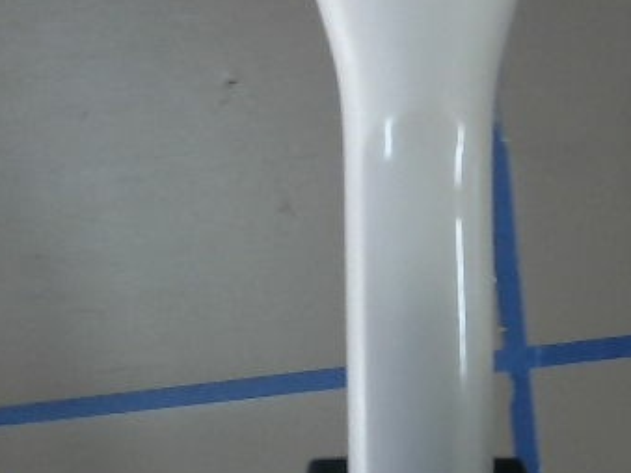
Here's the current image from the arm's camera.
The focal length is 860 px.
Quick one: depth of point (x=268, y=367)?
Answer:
0.367 m
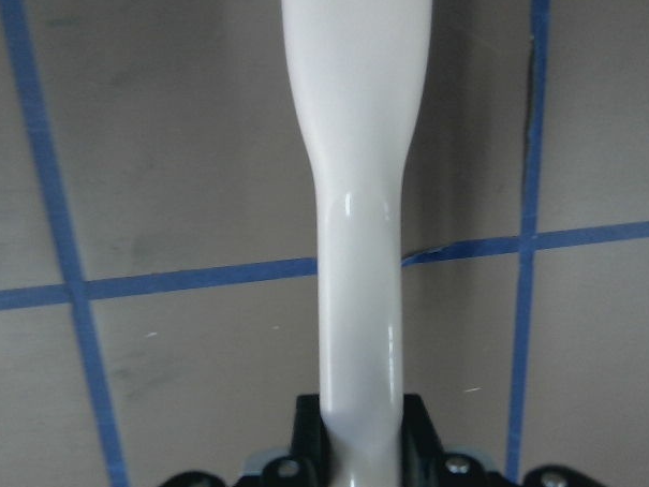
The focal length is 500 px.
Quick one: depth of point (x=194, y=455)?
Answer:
0.280 m
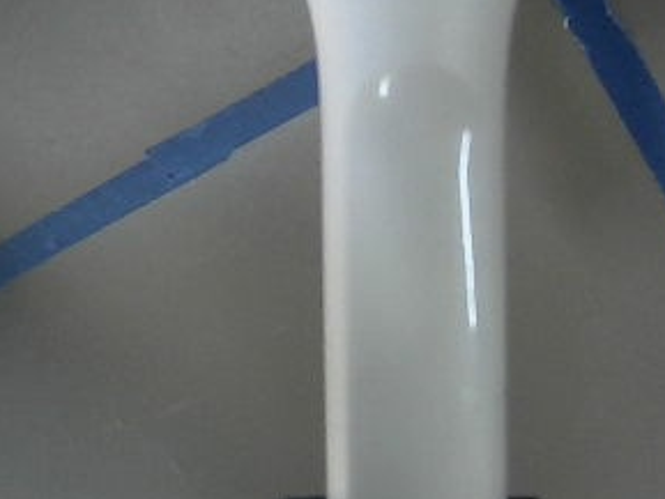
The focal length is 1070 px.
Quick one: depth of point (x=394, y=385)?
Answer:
0.130 m
